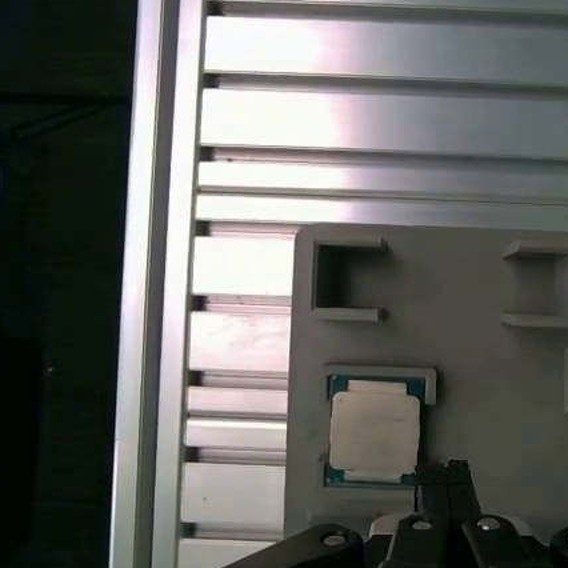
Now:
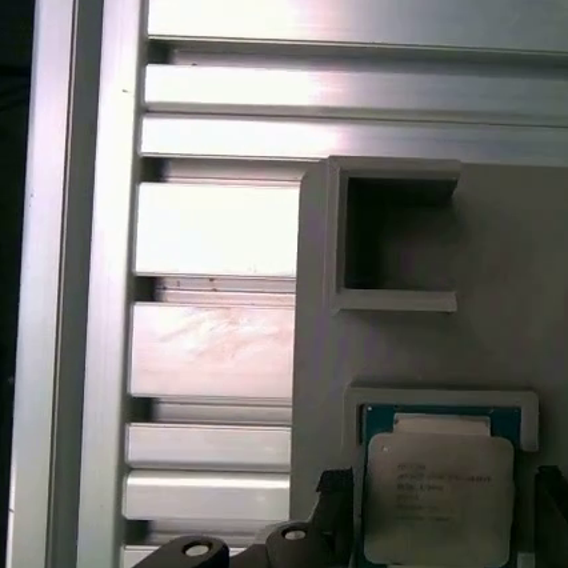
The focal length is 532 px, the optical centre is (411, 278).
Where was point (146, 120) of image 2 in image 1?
[199, 196]
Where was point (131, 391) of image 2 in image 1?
[189, 367]
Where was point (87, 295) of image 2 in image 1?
[162, 307]
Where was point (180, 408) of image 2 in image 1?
[219, 378]
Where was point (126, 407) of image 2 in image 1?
[186, 377]
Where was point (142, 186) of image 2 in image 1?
[196, 238]
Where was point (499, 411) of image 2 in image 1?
[412, 380]
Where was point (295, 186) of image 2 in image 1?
[292, 239]
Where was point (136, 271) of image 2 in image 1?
[193, 292]
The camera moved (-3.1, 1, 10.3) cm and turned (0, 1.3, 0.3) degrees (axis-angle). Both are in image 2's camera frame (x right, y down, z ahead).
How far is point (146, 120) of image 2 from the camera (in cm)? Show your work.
Same point in image 1: (199, 196)
Lens distortion: small
With the camera's turn undone = (199, 196) rotated by (0, -1.3, -0.3) degrees = (184, 196)
Parallax in y = 196 − 120 = 76 px
Pixels from centre = 196 − 278 = -82 px
Depth = (focal length × move down − pixels from centre × move ahead) / parallax = (532 × 1 − (-82) × 10.3) / 76 = (532 − (-844.6)) / 76 = 1376.6 / 76 = 18.1 cm
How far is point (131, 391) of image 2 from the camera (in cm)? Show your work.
Same point in image 1: (189, 367)
Lens distortion: small
With the camera's turn undone = (189, 367) rotated by (0, -1.3, -0.3) degrees = (175, 369)
Parallax in x = 175 − 131 = 44 px
Pixels from centre = 175 − 411 = -236 px
Depth = (focal length × move right − pixels from centre × move ahead) / parallax = (532 × (-3.1) − (-236) × 10.3) / 44 = (-1649.2 − (-2430.8)) / 44 = 781.6 / 44 = 17.8 cm
